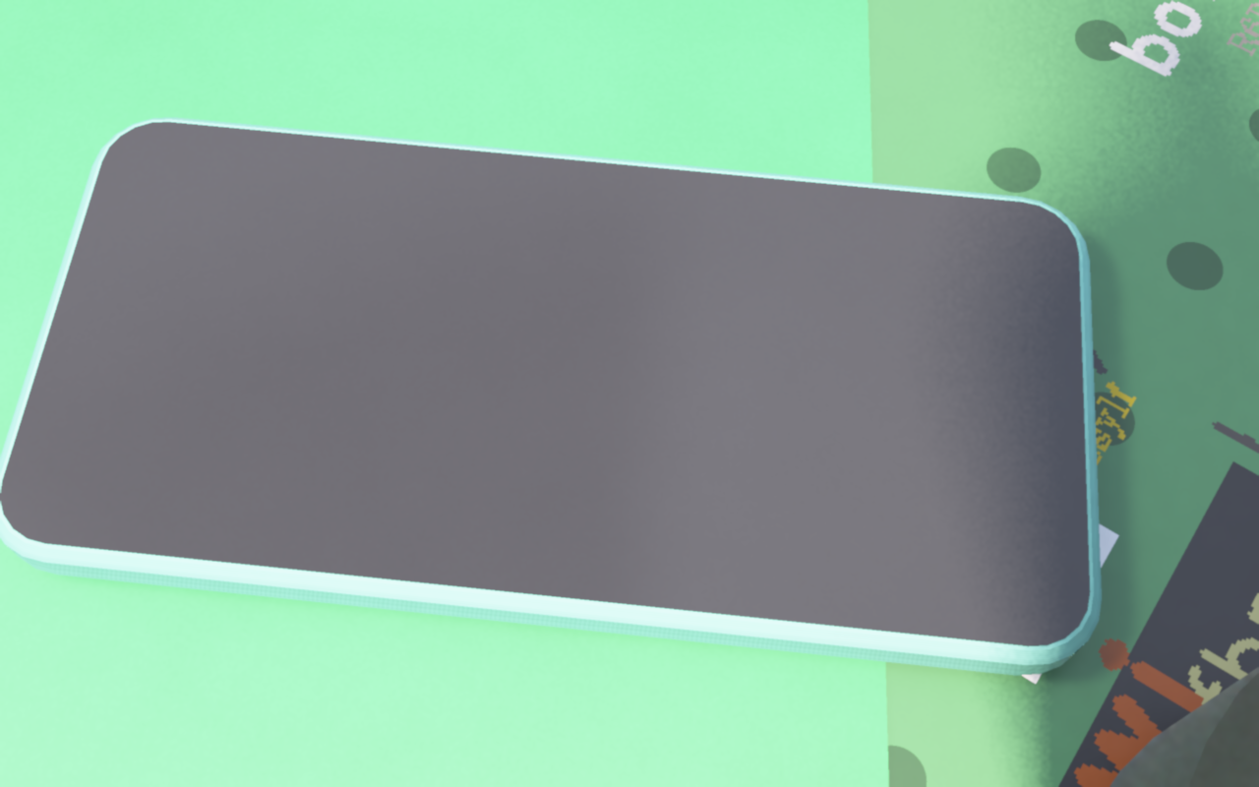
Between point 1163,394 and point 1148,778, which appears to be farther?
point 1163,394

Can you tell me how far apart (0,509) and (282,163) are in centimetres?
6.3

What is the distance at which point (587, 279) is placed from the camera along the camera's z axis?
0.691 ft

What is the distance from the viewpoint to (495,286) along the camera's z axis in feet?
0.689

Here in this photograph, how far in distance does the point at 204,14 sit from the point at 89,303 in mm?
60

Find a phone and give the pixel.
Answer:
(569, 395)

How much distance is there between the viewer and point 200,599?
19.8 cm

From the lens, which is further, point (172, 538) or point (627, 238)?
point (627, 238)

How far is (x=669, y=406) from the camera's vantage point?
202 mm

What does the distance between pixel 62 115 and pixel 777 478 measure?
0.127 meters

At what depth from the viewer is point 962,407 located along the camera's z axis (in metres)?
0.202

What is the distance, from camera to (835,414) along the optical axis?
0.202 m

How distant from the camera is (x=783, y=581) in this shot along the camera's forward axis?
0.191 meters

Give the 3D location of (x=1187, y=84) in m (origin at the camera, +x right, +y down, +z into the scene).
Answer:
(0.090, -0.050, 0.237)

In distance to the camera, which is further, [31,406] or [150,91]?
[150,91]

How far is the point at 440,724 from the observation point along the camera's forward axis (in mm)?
191

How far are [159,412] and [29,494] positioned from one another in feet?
0.064

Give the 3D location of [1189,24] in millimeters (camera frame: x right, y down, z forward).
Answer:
(92, -61, 243)
